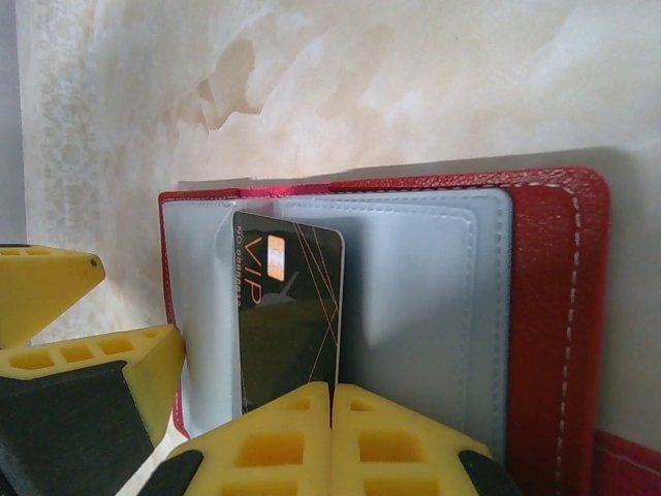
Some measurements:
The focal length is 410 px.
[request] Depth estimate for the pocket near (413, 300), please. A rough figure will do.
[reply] Somewhere near 8 cm.
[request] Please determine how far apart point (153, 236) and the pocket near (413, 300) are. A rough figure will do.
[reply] Close to 16 cm.
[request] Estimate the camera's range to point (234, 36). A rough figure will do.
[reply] Looks like 14 cm.
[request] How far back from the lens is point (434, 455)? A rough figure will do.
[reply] Point (434, 455) sits about 6 cm away.
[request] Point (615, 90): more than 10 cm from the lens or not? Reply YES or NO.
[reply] NO
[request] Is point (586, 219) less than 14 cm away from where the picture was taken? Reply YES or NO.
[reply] YES
